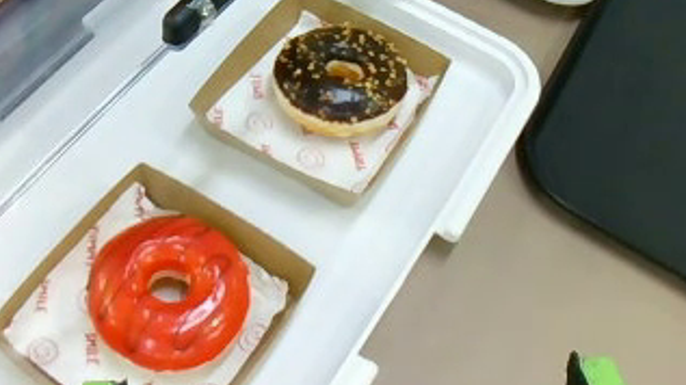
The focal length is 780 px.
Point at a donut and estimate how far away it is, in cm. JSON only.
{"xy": [156, 334], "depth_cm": 40.5}
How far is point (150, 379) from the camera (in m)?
0.422
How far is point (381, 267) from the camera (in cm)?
47.9
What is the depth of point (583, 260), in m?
0.501
